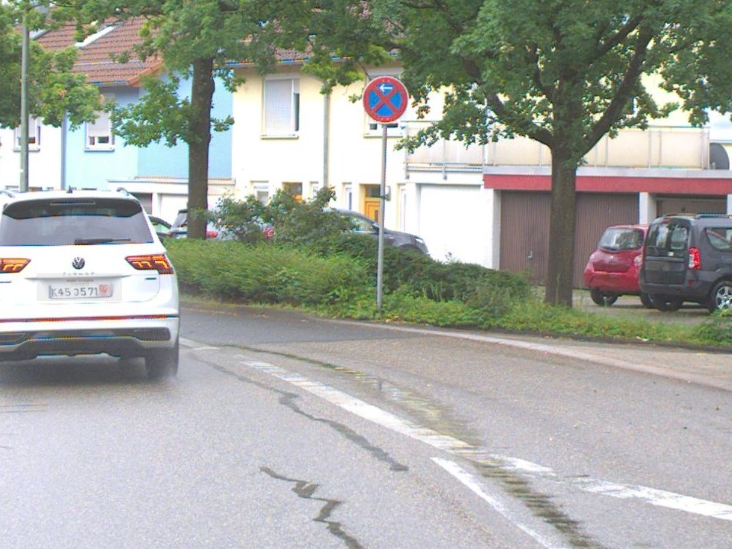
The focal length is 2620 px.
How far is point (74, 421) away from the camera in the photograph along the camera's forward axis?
18737 millimetres

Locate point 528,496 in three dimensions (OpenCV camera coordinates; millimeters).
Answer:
(853, 1159, 13750)

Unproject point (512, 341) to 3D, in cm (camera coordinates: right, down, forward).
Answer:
(156, 71, 2773)

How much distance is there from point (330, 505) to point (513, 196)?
1718 inches

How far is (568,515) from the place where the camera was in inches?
506

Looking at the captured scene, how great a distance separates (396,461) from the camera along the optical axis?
50.8 ft

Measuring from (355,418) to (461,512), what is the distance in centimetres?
570

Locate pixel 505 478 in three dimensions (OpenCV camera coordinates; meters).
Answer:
(0.78, 1.14, 14.68)

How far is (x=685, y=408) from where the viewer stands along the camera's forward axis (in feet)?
61.8

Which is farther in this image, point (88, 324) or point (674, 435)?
point (88, 324)

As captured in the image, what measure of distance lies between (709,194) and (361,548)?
40.1m

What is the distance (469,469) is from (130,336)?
6849 millimetres

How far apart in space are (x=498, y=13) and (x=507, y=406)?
17.6 metres

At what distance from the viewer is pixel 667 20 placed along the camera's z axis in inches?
1338

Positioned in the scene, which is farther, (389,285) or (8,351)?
(389,285)

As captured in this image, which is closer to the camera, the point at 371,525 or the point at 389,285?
the point at 371,525

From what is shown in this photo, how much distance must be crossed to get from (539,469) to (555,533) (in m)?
3.03

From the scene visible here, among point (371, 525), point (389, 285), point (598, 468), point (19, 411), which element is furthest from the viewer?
point (389, 285)

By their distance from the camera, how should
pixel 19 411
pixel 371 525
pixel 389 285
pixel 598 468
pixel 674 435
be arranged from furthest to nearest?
pixel 389 285
pixel 19 411
pixel 674 435
pixel 598 468
pixel 371 525

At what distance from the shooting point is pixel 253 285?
35.8 m

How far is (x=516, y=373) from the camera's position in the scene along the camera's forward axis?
23.0 metres

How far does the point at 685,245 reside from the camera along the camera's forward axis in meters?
43.8

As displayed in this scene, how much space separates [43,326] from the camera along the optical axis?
21.2 metres
